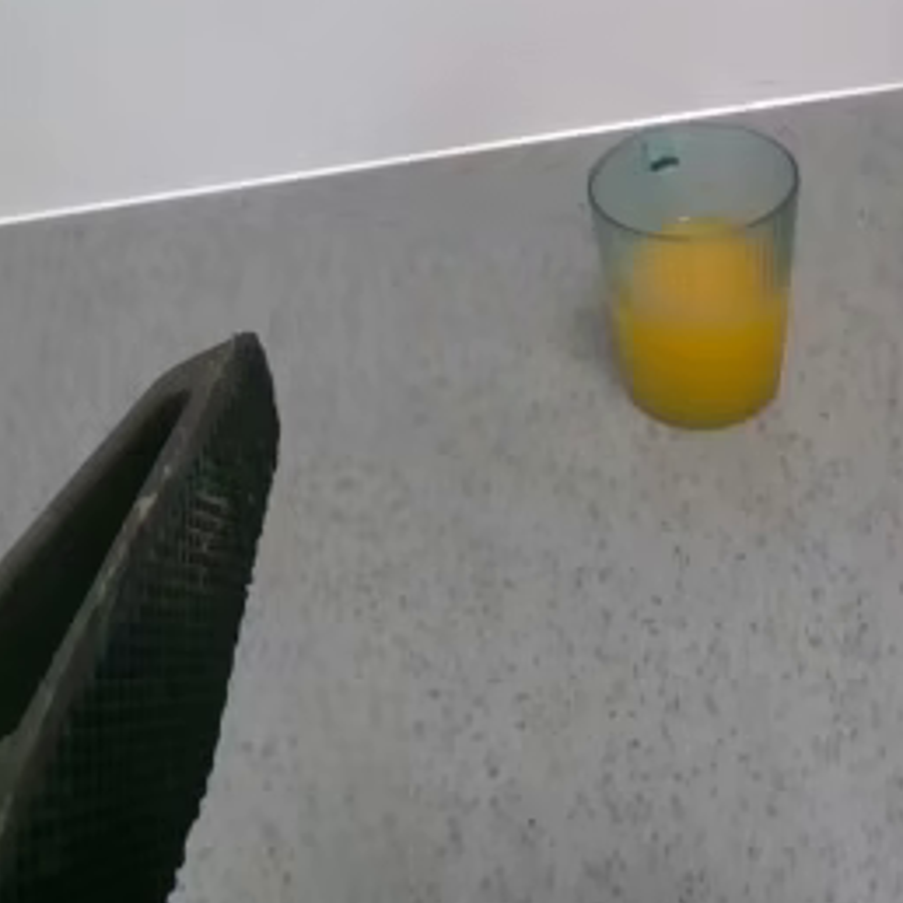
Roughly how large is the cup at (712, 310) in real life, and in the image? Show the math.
True size ≈ 13.0 cm
Edge pixels: (683, 123), (731, 424)
Size in the image = √((731 - 683)² + (424 - 123)²) = 305 px
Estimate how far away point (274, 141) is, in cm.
68.1
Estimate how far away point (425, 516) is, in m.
0.479
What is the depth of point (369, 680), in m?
0.422
